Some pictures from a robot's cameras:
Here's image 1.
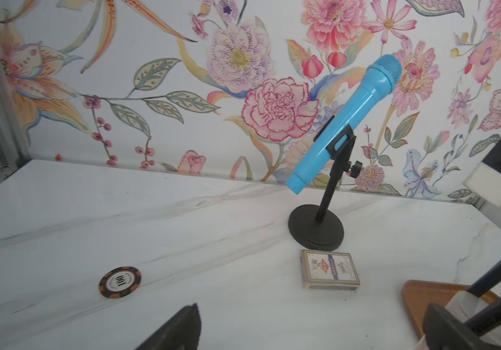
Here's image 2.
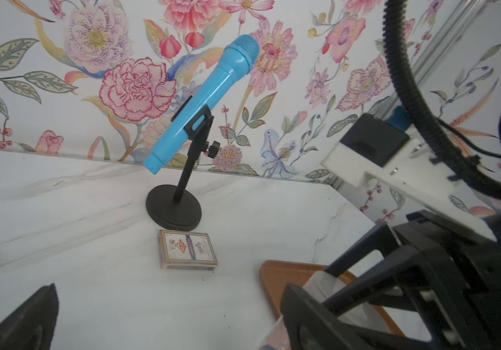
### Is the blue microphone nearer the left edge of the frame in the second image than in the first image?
yes

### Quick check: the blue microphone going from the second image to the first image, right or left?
right

